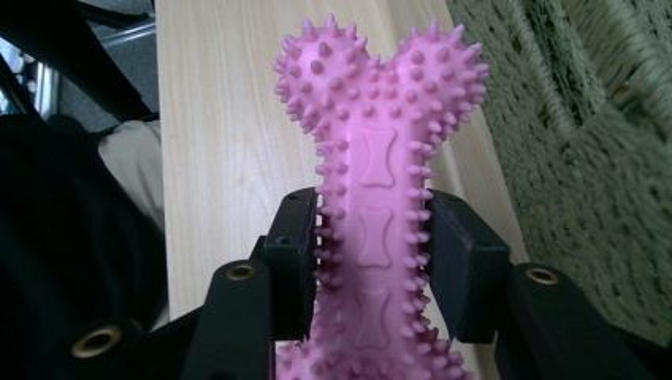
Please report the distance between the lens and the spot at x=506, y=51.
Maybe 0.183m.
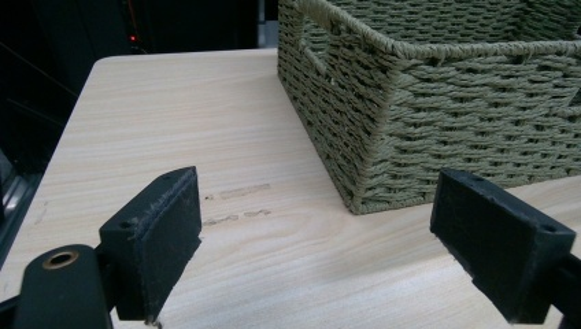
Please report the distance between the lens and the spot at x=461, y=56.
Maybe 0.165m.
